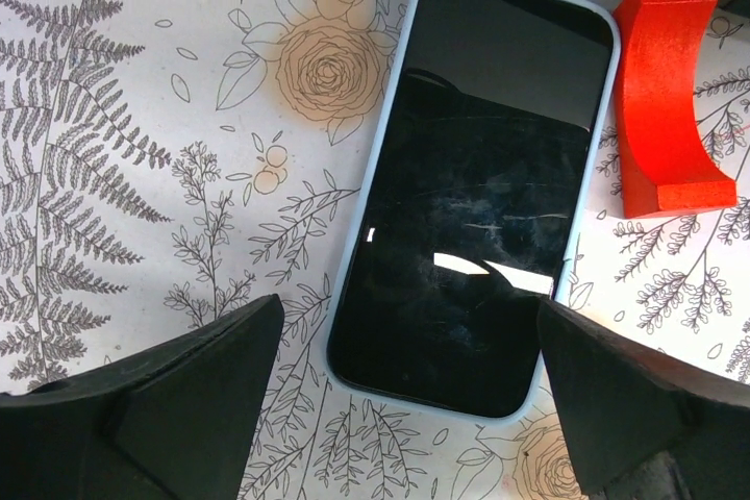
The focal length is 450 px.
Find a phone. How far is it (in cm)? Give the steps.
Location: (481, 158)
Edge pixels: (368, 170), (572, 224)
Size in the image = √((572 − 368)² + (224 − 170)²) = 211 px
Actual size ≈ 7.2 cm
Distance from the camera = focal length × actual size ÷ size in the image = 450 × 7.2 ÷ 211 = 15.4 cm
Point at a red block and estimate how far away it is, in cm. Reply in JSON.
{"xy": [674, 184], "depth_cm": 14.0}
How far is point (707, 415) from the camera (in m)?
0.064
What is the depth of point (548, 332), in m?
0.139
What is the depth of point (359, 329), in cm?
15.3
